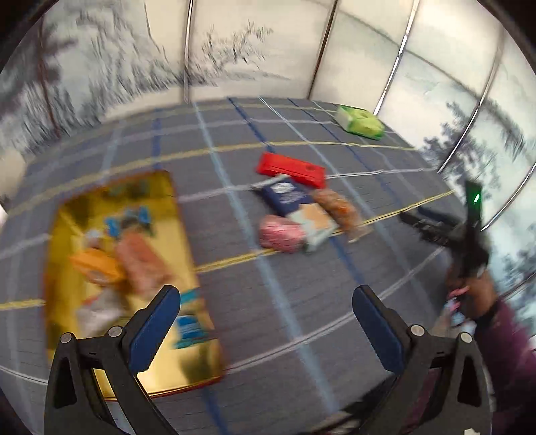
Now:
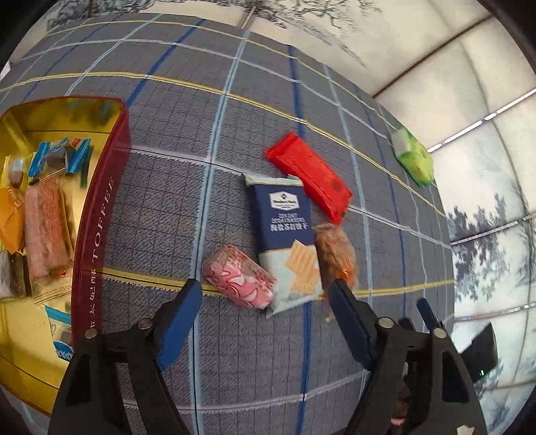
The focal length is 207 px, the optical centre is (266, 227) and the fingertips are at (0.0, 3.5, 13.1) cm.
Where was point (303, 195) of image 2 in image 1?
[292, 180]
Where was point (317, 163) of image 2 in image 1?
[290, 161]
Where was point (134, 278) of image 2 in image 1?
[219, 264]
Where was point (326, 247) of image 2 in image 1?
[324, 201]
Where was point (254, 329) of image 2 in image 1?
[309, 263]
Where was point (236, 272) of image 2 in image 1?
[278, 225]
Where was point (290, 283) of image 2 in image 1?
[313, 226]
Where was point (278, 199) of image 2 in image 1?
[278, 188]
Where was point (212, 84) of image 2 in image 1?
[199, 147]
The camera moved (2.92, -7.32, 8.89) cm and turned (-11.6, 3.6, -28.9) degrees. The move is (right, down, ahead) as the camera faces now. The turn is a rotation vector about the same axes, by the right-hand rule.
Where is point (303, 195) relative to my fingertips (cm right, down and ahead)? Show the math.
In image 1: (292, 180)
Lens distortion: small
Without the rotation = (292, 180) rotated by (11.6, -3.6, 28.9) degrees = (312, 152)
Parallax in y = 152 - 195 = -43 px
Pixels from centre = 152 - 227 = -75 px
Depth = (focal length * move down - pixels from centre * move ahead) / parallax = (207 * (-7.32) - (-75) * 8.89) / (-43) = (-1515.24 - (-666.75)) / (-43) = -848.49 / (-43) = 19.7 cm
Right of the camera = (x - centre x) * depth / focal length = (303 - 266) * 19.7 / 207 = 3.5 cm
Down from the camera = (y - centre y) * depth / focal length = (195 - 227) * 19.7 / 207 = -3.0 cm
From the fingertips = (right, down, depth) - fingertips = (3.5, -3.0, 19.7) - (0.0, 3.5, 13.1) = (3.5, -6.5, 6.6) cm
Is that point where the fingertips would close? no
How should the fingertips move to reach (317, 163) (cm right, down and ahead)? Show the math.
In image 1: (290, 161)
Lens distortion: small
Without the rotation = (290, 161) rotated by (11.6, -3.6, 28.9) degrees = (321, 133)
Parallax in y = 133 - 163 = -30 px
Pixels from centre = 133 - 227 = -94 px
Depth = (focal length * move down - pixels from centre * move ahead) / parallax = (207 * (-7.32) - (-94) * 8.89) / (-30) = (-1515.24 - (-835.66)) / (-30) = -679.58 / (-30) = 22.7 cm
Right of the camera ≈ 5.9 cm
Down from the camera ≈ -7.5 cm
From the fingertips = (right, down, depth) - fingertips = (5.9, -7.5, 22.7) - (0.0, 3.5, 13.1) = (5.9, -11.0, 9.6) cm
Is that point where the fingertips would close? no
